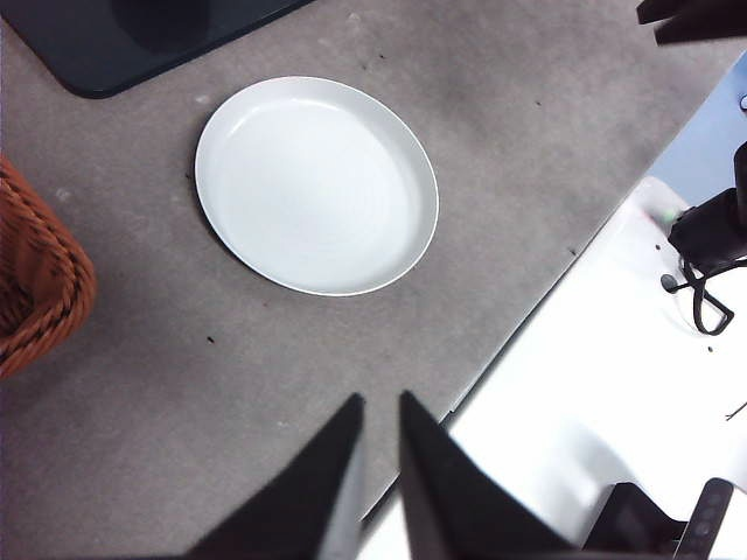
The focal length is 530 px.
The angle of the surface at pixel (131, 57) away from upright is 89 degrees.
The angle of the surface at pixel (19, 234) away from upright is 23 degrees.
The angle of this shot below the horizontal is 62 degrees.
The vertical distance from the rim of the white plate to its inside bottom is 13mm.
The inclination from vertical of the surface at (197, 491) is 90 degrees.
